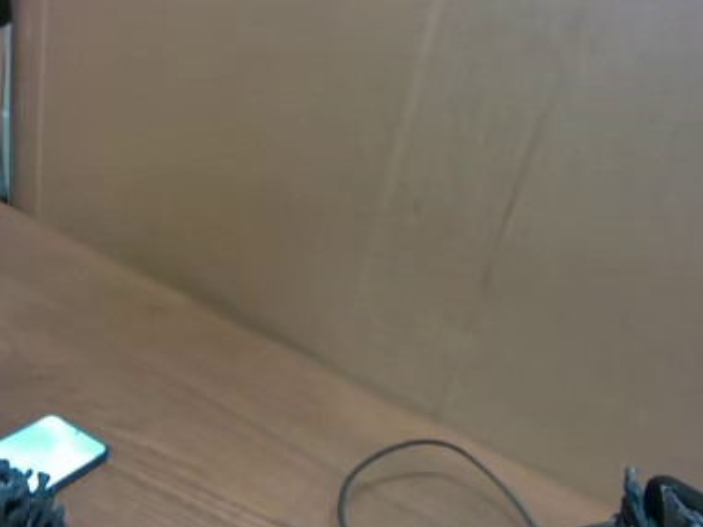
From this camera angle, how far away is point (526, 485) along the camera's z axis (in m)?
0.625

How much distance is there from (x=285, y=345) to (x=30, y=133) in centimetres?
62.5

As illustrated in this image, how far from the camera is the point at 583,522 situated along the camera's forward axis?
591 millimetres

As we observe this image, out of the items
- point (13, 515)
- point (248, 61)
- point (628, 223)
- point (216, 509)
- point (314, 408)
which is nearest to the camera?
point (13, 515)

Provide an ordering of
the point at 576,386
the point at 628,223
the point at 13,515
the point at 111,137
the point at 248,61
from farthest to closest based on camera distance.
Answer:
the point at 111,137 → the point at 248,61 → the point at 576,386 → the point at 628,223 → the point at 13,515

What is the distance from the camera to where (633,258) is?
0.574 meters

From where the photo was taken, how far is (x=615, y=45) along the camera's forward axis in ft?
1.795

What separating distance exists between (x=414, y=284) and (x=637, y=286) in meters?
0.233

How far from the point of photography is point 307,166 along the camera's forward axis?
735 mm

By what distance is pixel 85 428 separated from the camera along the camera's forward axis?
1.798ft

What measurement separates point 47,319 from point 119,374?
143mm

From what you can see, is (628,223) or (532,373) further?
(532,373)

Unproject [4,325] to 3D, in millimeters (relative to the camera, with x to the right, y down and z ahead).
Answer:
(-394, 70, 674)

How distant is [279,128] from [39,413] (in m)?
0.417

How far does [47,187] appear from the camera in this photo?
103.7 centimetres

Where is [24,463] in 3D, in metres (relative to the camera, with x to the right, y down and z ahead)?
(-0.266, 0.163, 0.479)

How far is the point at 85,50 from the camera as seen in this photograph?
0.915 meters

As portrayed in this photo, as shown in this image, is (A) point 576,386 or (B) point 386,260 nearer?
(A) point 576,386

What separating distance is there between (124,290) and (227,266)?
0.147 metres

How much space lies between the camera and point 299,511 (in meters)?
0.514

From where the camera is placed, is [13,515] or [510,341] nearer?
[13,515]

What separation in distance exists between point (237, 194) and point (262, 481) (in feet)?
1.308

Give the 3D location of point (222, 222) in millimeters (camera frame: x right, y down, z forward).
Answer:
(-177, -57, 823)
